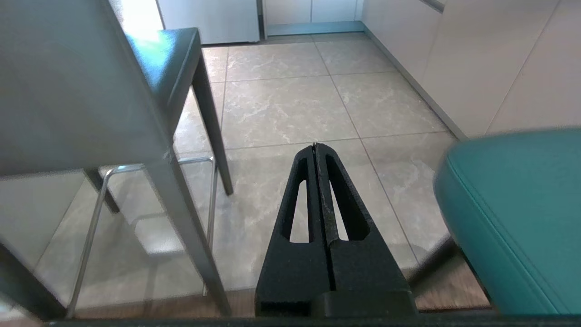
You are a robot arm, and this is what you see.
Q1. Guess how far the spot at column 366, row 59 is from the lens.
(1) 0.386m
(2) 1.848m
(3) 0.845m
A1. 2

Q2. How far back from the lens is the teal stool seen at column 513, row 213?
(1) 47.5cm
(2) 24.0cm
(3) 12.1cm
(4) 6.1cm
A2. 2

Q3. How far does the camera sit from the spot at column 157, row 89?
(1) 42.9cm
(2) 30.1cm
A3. 1

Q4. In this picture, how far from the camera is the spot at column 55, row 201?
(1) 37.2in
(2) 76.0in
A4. 1

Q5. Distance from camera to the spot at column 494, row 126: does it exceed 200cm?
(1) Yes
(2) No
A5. 2

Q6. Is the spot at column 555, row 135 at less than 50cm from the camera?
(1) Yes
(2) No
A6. 1

